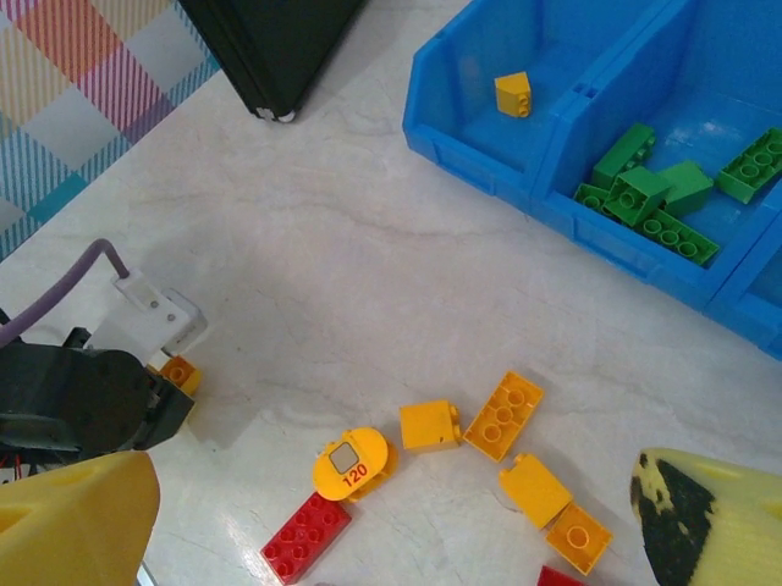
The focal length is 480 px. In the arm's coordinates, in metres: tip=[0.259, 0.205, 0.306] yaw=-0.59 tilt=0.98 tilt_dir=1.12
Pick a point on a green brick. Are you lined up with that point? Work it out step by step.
Green brick: pixel (688, 195)
Where the gripper would land if lowered straight down: (477, 538)
Offset right in the picture ~ 0.195 m
Offset up in the picture ~ 0.240 m
Picture right, in the arm's axes = (cos(yaw), sin(yaw)) = (cos(-0.59), sin(-0.59)) = (0.831, -0.556)
Picture up, in the arm's axes = (-sin(yaw), cos(yaw)) = (0.556, 0.831)
Move = offset right * picture right + offset up * picture up = 0.195 * (0.831, -0.556) + 0.240 * (0.556, 0.831) = (0.295, 0.091) m
Target = tip + move = (0.259, 0.205) + (0.295, 0.091) = (0.554, 0.296) m
Distance to move = sqrt(0.295**2 + 0.091**2) = 0.309 m
Lined up (within 0.02 m)? 0.309 >= 0.02, so no
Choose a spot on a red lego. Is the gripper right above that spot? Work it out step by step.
Red lego: pixel (321, 519)
Where the gripper would land if lowered straight down: (477, 538)
Offset right in the picture ~ -0.112 m
Offset up in the picture ~ 0.014 m
Picture right, in the arm's axes = (cos(yaw), sin(yaw)) = (cos(-0.59), sin(-0.59)) = (0.831, -0.556)
Picture up, in the arm's axes = (-sin(yaw), cos(yaw)) = (0.556, 0.831)
Move = offset right * picture right + offset up * picture up = -0.112 * (0.831, -0.556) + 0.014 * (0.556, 0.831) = (-0.085, 0.074) m
Target = tip + move = (0.259, 0.205) + (-0.085, 0.074) = (0.174, 0.279) m
Distance to move = sqrt((-0.085)**2 + 0.074**2) = 0.113 m
Lined up (within 0.02 m)? 0.113 >= 0.02, so no
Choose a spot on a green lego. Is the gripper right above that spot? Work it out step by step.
Green lego: pixel (631, 149)
Where the gripper would land if lowered straight down: (477, 538)
Offset right in the picture ~ 0.166 m
Offset up in the picture ~ 0.299 m
Picture right, in the arm's axes = (cos(yaw), sin(yaw)) = (cos(-0.59), sin(-0.59)) = (0.831, -0.556)
Picture up, in the arm's axes = (-sin(yaw), cos(yaw)) = (0.556, 0.831)
Move = offset right * picture right + offset up * picture up = 0.166 * (0.831, -0.556) + 0.299 * (0.556, 0.831) = (0.304, 0.156) m
Target = tip + move = (0.259, 0.205) + (0.304, 0.156) = (0.563, 0.361) m
Distance to move = sqrt(0.304**2 + 0.156**2) = 0.342 m
Lined up (within 0.02 m)? 0.342 >= 0.02, so no
